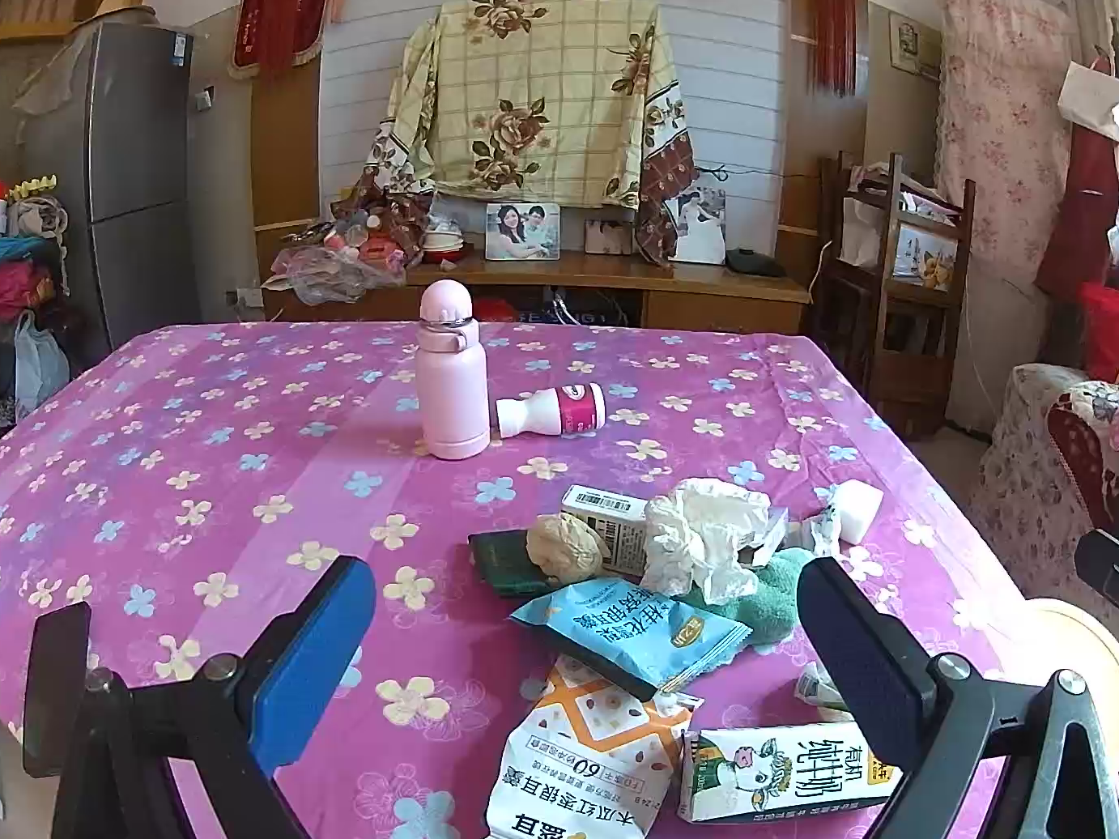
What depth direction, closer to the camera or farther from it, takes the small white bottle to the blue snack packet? closer
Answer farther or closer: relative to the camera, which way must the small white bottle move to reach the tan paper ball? closer
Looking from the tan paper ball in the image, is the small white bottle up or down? up
